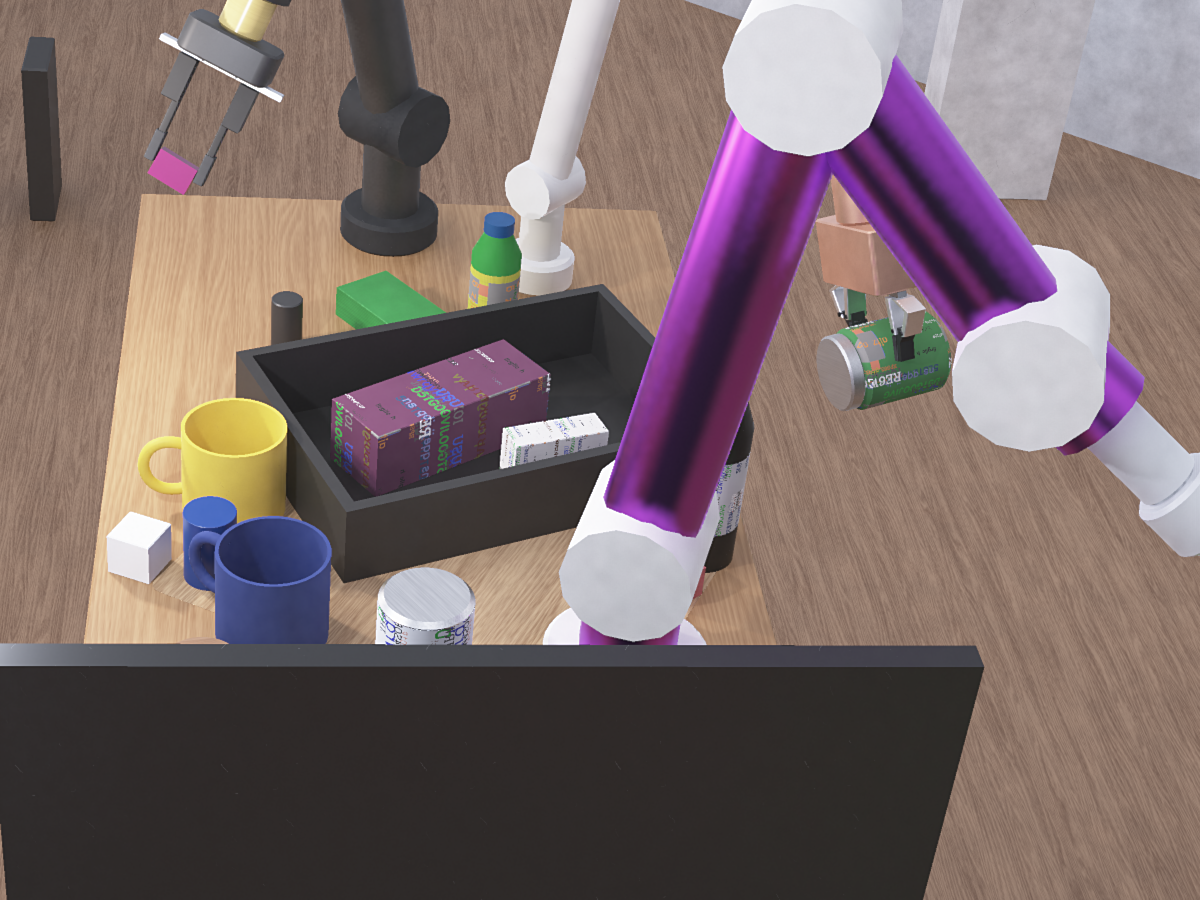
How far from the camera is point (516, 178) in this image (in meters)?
2.153

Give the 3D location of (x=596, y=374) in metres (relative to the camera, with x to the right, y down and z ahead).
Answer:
(-0.003, -0.074, 2.094)

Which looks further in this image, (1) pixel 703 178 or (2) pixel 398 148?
(1) pixel 703 178

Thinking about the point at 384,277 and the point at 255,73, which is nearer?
the point at 255,73

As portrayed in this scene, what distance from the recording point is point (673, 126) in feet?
15.550

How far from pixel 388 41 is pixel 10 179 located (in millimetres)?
2350

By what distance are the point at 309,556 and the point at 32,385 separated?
6.807ft

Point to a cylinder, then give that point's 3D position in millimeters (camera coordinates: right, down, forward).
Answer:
[286, 317], at (-301, -127, 2043)

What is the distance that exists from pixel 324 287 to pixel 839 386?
553 mm

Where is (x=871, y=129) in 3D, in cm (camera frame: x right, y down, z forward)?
(17.6, -20.8, 137.9)

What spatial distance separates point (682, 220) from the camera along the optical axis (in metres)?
4.382

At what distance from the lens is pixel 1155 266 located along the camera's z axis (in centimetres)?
442.1

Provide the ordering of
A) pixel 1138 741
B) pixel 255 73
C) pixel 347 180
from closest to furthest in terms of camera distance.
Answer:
pixel 255 73 → pixel 1138 741 → pixel 347 180

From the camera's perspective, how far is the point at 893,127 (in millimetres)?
1380

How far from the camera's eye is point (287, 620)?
5.478 ft

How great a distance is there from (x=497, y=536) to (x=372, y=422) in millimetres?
151

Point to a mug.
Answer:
[228,474]

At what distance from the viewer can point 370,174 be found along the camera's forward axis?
2223 millimetres

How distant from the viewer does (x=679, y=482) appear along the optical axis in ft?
5.118
